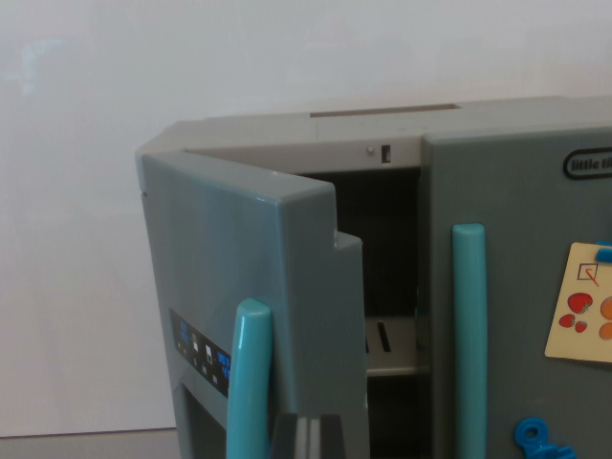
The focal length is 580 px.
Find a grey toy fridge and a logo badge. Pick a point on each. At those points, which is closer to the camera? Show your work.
Grey toy fridge: pixel (382, 129), depth ≈ 39.0 cm
Logo badge: pixel (588, 164), depth ≈ 32.9 cm
Depths: 32.9 < 39.0
Closer to the camera: logo badge
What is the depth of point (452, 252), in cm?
34.7
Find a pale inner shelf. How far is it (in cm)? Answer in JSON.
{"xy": [390, 347], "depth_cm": 44.1}
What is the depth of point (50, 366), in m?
0.631
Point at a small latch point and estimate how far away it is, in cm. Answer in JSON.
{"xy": [385, 153], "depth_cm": 36.4}
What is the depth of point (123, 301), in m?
0.613
